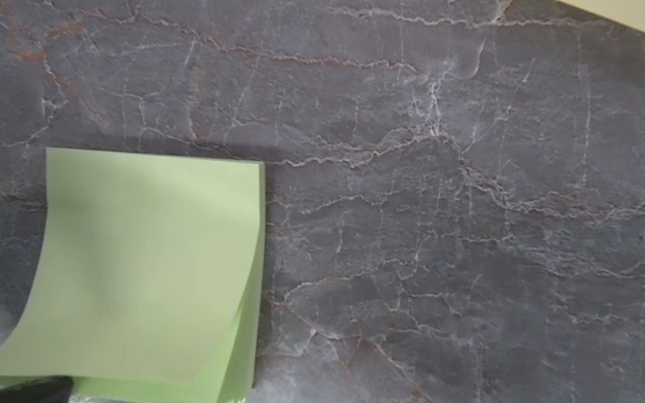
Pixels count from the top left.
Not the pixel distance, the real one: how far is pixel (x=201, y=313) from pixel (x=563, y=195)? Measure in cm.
13.2
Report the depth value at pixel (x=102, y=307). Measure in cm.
16.2
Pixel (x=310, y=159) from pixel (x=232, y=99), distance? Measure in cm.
3.6
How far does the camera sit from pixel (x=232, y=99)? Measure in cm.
17.0
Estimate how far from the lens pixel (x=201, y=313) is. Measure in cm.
15.5
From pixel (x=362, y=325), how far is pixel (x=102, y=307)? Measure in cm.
9.2
